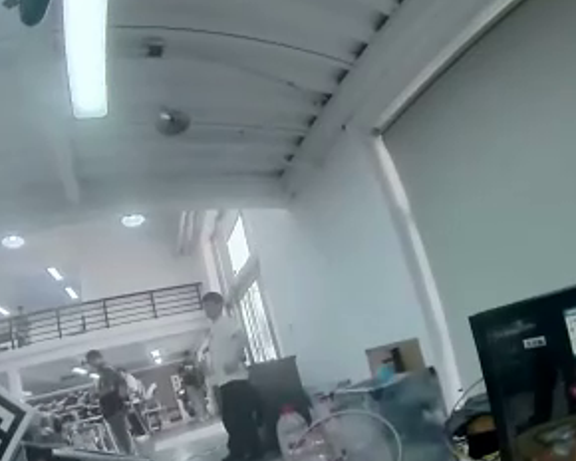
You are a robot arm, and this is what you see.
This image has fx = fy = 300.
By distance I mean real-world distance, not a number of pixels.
Question: Length of the straight line joining point (283,283) and point (396,167)?
Answer: 199 cm

Question: Length of the straight line joining point (531,207) and point (511,134)?
Answer: 43 cm

Question: Length of the straight line joining point (527,414) and point (471,412)?
Answer: 73 cm

Question: Distance from camera to point (396,167) minus distance to point (531,207): what is it?
Answer: 94 cm

Question: depth of point (511,134)
Answer: 147 cm

Question: what depth is point (527,414) at
Answer: 52 cm

Question: depth from camera for point (471,412)
Answer: 108 cm

